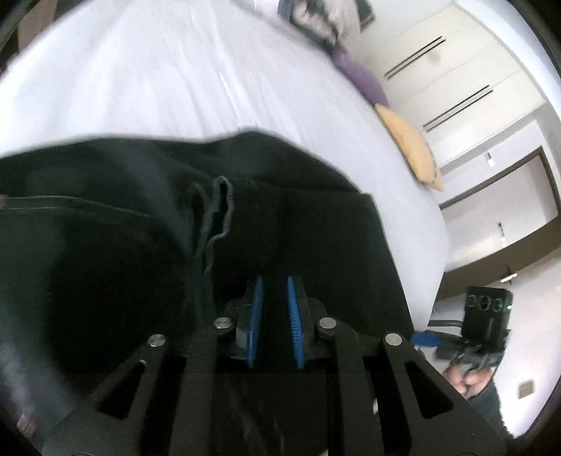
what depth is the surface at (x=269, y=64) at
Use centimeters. 37.6 cm, roughly.
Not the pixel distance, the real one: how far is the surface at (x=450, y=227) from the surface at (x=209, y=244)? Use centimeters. ~324.1 cm
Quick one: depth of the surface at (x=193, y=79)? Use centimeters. 21.8 cm, roughly.
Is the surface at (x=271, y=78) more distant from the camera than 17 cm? yes
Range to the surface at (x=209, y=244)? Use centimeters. Around 12.3 cm.
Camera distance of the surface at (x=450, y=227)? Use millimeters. Depth: 2281 mm.
